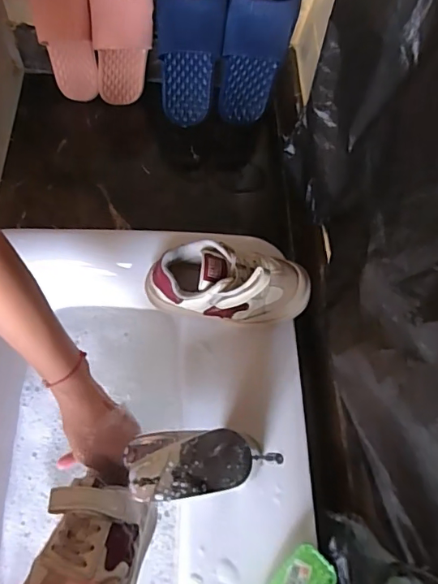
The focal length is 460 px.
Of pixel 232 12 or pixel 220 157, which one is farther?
pixel 220 157

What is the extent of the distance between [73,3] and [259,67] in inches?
12.59

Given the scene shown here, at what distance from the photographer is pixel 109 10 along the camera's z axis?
0.620 m

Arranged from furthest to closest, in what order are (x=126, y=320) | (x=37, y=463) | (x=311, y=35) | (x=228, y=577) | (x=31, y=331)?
(x=311, y=35) → (x=126, y=320) → (x=37, y=463) → (x=228, y=577) → (x=31, y=331)

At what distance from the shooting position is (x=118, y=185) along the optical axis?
0.741 m

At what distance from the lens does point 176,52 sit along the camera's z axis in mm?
701

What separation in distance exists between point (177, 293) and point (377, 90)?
0.287 meters

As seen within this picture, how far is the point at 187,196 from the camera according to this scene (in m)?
0.761

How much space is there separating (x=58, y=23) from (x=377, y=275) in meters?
0.625

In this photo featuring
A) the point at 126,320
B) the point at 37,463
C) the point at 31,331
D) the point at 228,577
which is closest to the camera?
the point at 31,331

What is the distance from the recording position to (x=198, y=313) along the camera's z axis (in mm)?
557

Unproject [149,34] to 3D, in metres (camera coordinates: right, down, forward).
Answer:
(-0.110, -0.418, 0.676)

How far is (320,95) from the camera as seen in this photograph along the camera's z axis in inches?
18.67

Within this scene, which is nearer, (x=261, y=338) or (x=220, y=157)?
(x=261, y=338)

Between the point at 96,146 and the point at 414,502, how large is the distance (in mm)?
650

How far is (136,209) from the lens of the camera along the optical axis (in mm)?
740

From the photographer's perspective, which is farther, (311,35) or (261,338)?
(311,35)

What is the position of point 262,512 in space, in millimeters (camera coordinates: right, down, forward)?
(38, 221, 538)

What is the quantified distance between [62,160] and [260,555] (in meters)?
0.605

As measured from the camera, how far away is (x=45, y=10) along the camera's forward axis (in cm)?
63.9

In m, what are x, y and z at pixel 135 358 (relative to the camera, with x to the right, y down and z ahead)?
(-0.117, 0.085, 0.635)

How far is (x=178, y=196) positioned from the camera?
0.757 metres

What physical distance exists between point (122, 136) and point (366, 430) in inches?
23.70
